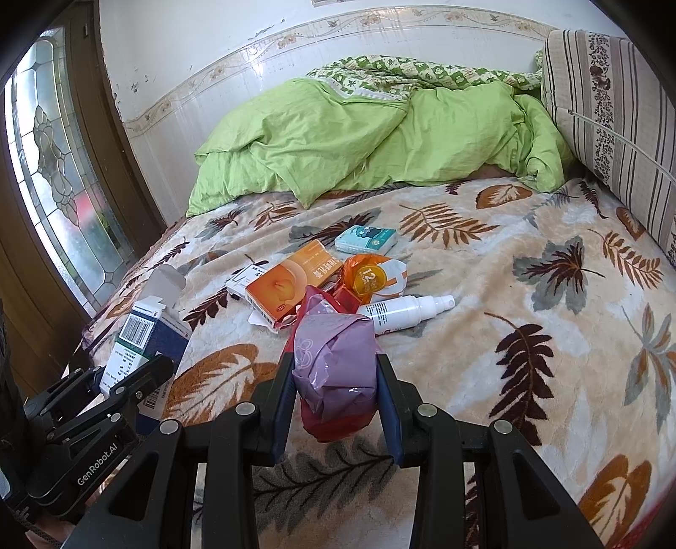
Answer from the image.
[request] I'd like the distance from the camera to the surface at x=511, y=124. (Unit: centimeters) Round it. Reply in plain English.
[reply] Approximately 41 cm.
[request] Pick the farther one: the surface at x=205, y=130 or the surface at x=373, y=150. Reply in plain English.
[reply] the surface at x=205, y=130
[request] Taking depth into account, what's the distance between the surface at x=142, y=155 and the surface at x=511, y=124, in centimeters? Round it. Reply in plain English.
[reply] About 141 cm, straight-line.
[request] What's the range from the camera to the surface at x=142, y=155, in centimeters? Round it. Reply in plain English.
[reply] Somewhere near 84 cm.
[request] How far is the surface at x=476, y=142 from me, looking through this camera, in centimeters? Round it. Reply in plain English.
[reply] It's about 43 cm away.
